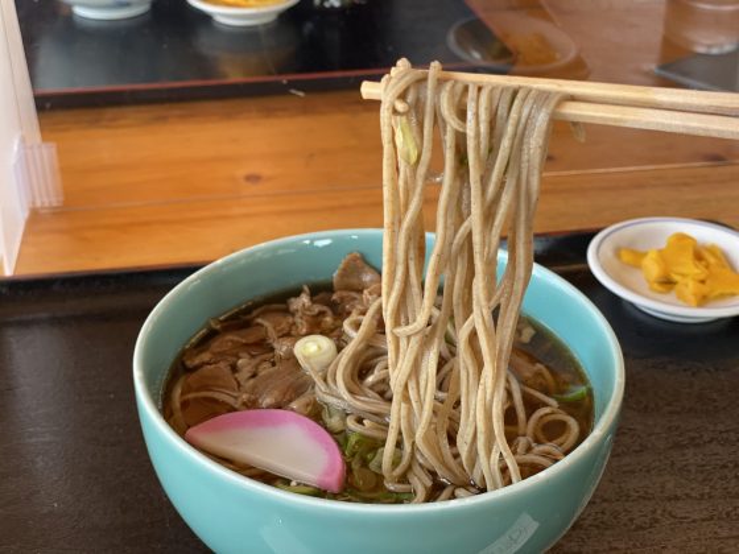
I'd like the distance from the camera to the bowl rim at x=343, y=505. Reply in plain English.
Roughly 17.9in.
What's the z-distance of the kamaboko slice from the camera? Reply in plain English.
Looks like 20.3in.
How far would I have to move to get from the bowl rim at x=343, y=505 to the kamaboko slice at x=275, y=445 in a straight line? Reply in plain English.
About 2.6in apart.
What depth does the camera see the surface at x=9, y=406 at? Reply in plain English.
Depth: 23.1in.
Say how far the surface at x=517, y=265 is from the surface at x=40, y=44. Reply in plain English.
About 14.2in.
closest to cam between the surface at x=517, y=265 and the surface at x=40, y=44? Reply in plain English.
That would be the surface at x=517, y=265.
